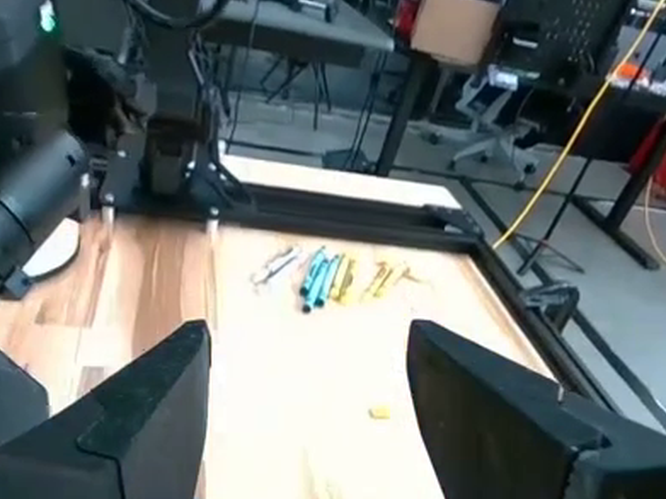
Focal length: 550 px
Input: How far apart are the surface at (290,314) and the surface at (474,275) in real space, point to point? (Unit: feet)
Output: 0.8 ft
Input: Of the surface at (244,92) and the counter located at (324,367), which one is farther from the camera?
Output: the surface at (244,92)
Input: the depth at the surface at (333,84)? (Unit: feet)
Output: 11.5 ft
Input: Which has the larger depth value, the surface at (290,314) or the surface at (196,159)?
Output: the surface at (196,159)
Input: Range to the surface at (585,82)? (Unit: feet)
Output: 7.2 ft
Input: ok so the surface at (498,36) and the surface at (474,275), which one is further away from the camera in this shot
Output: the surface at (498,36)
